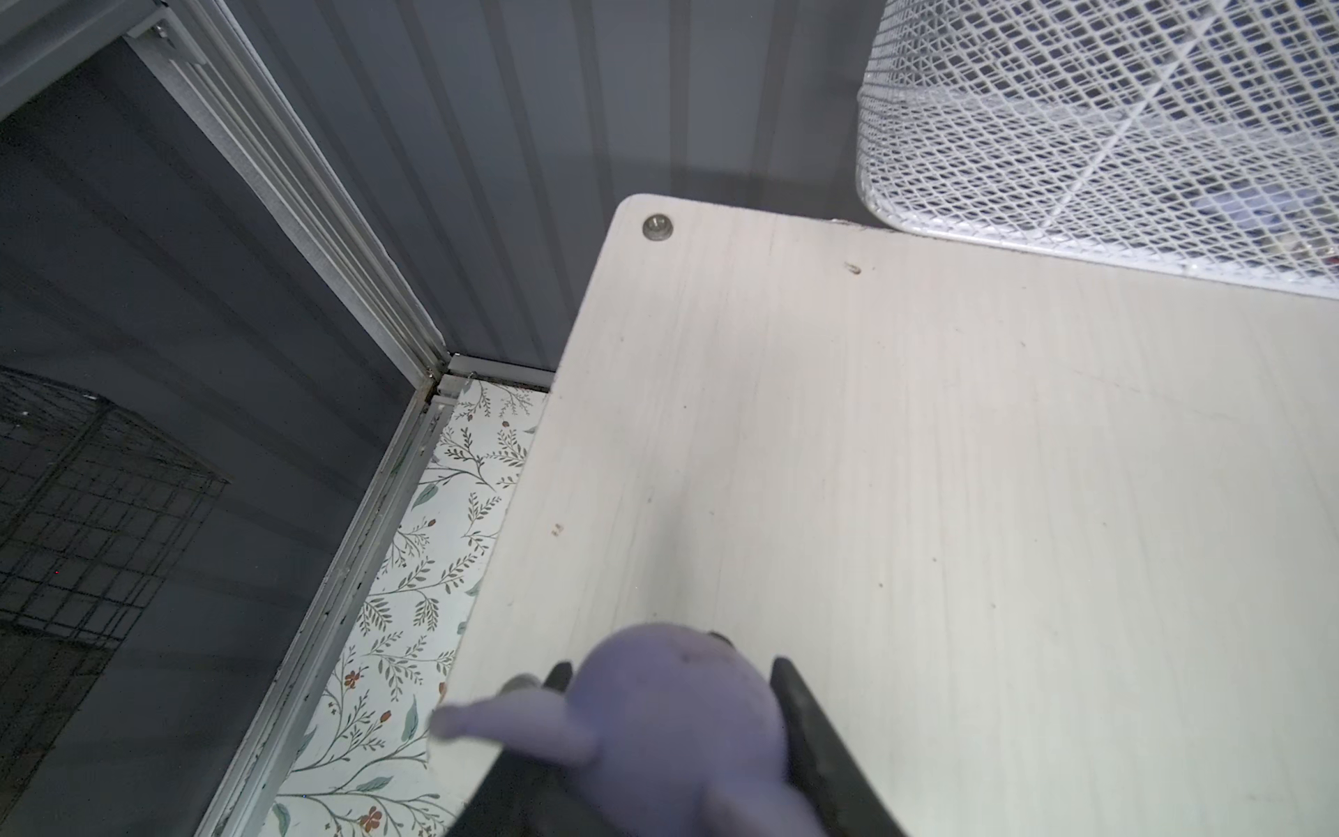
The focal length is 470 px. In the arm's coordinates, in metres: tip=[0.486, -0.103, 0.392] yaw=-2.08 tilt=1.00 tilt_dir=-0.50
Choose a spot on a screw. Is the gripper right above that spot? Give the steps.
Screw: at (657, 228)
Where the gripper would land: (666, 690)
Offset right in the picture ≈ -0.003 m
Offset up in the picture ≈ 0.155 m
Picture right, in the arm's axes = (cos(yaw), sin(yaw)) = (cos(-2.08), sin(-2.08)) = (-0.487, -0.873)
Picture up, in the arm's axes = (-sin(yaw), cos(yaw)) = (0.873, -0.487)
Move = offset right · picture right + offset up · picture up = -0.003 · (-0.487, -0.873) + 0.155 · (0.873, -0.487) = (0.137, -0.073) m
Target = tip + move = (0.486, -0.103) + (0.137, -0.073) = (0.623, -0.176) m
Distance to move = √(0.137² + (-0.073)²) = 0.155 m
Lined up (within 0.02 m)? 0.155 ≥ 0.02, so no
